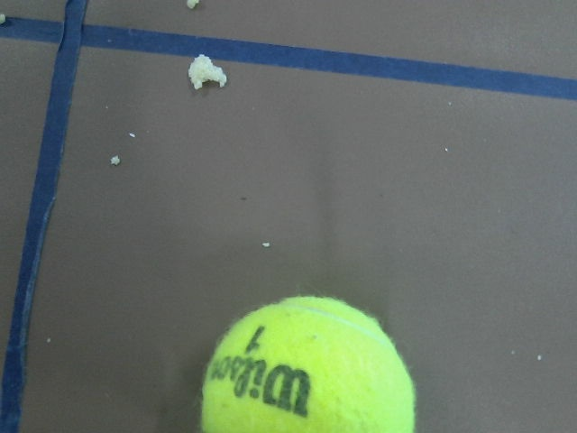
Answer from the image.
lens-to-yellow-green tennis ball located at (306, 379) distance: 116 mm
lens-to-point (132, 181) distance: 180 mm
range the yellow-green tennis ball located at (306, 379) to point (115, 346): 96 mm
